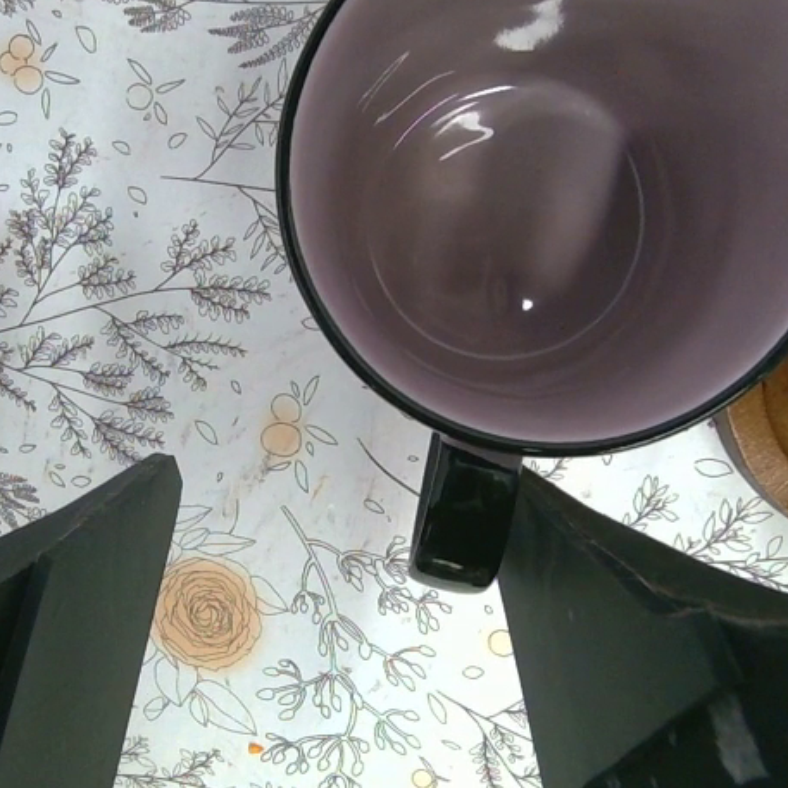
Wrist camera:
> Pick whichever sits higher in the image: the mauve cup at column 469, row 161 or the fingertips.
In the image, the mauve cup at column 469, row 161 appears higher than the fingertips.
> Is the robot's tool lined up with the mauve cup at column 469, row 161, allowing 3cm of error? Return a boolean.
false
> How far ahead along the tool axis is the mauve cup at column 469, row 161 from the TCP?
The approach depth from the fingertips to the mauve cup at column 469, row 161 is about 5.9cm.
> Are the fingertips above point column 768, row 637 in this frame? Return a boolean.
True.
